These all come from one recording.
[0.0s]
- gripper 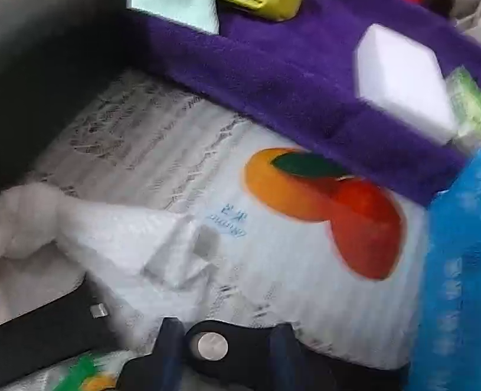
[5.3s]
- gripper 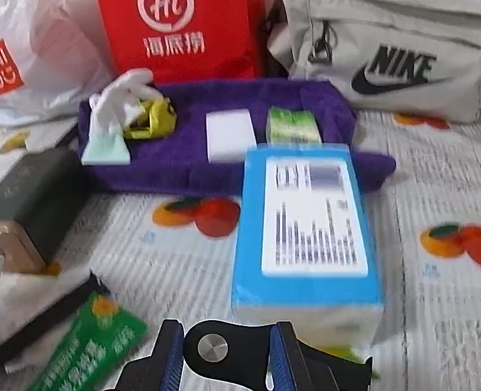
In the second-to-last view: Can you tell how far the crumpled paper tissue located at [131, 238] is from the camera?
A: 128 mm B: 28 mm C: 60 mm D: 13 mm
A: 128 mm
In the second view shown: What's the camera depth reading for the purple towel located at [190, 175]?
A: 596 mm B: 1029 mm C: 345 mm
C: 345 mm
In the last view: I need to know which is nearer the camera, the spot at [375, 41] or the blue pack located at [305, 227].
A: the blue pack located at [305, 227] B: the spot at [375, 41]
A: the blue pack located at [305, 227]
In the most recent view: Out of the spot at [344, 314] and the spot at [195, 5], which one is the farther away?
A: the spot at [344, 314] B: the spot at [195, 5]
B: the spot at [195, 5]
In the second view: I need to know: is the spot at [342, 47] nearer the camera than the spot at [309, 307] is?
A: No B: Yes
A: No
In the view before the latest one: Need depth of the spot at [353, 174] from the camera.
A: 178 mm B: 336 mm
A: 178 mm
